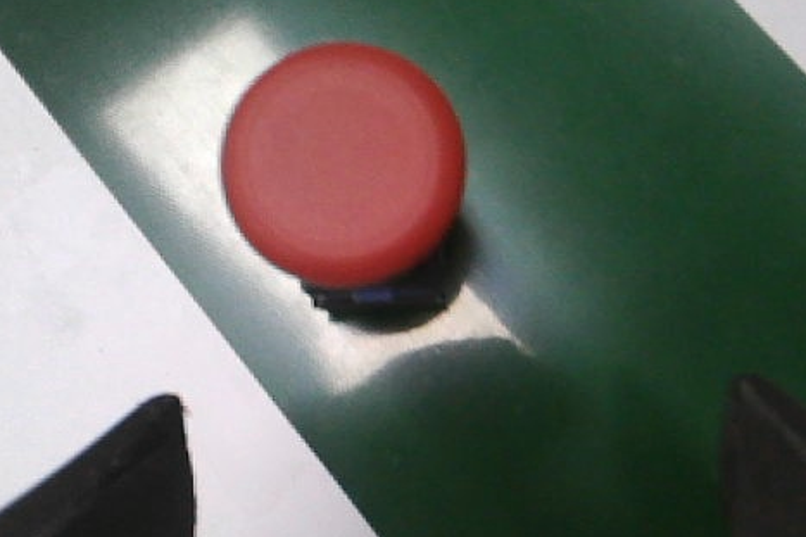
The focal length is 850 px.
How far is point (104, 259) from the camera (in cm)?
27.5
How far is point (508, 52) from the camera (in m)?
0.210
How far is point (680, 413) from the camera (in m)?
0.194
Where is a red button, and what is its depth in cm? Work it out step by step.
Pixel: (342, 154)
Edges: (344, 44), (344, 287)
Span in pixels = 287 - 44 = 243 px
True span ≈ 3.7 cm
Distance from the camera = focal length × true span / span in pixels = 850 × 3.7 / 243 = 12.9 cm
